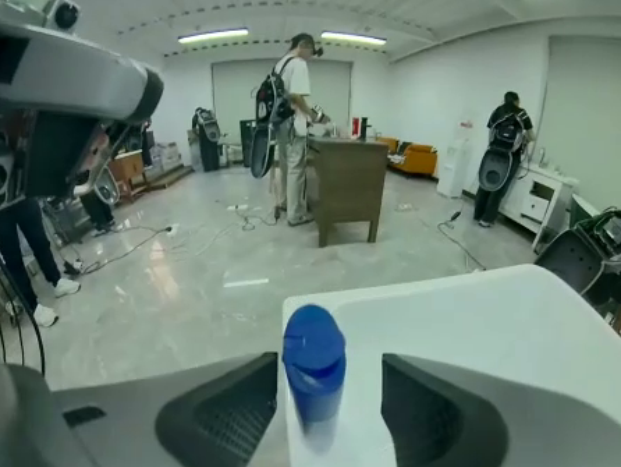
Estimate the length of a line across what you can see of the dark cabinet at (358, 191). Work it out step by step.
Actual span ≈ 47.2 cm
Endpoints: (316, 191), (382, 191)
Span in pixels = 382 − 316 = 66 px
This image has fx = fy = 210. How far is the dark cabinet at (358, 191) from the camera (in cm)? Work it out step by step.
Depth = focal length × actual span / span in pixels = 210 × 47.2 / 66 = 150.2 cm
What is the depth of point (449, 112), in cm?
312.1
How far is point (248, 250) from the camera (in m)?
1.640
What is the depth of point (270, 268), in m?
1.447
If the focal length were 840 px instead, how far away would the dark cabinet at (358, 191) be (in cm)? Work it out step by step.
Depth = focal length × actual span / span in pixels = 840 × 47.2 / 66 = 600.7 cm
